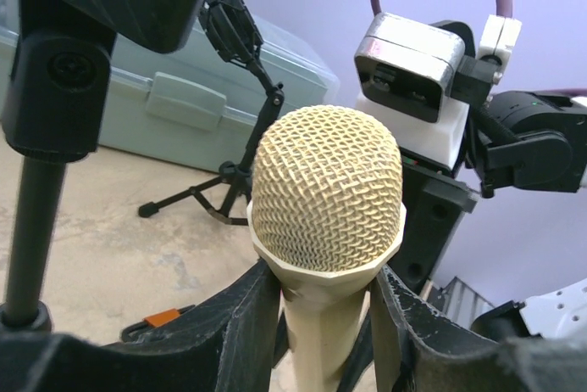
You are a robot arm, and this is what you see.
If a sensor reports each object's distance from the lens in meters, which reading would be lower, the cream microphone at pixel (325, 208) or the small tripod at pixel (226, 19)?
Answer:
The cream microphone.
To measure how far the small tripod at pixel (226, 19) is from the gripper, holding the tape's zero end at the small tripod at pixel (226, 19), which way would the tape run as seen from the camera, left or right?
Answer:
Right.
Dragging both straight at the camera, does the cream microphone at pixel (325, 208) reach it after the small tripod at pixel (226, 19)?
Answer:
No.
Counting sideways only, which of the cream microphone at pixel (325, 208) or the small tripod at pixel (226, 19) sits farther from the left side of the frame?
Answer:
The cream microphone.
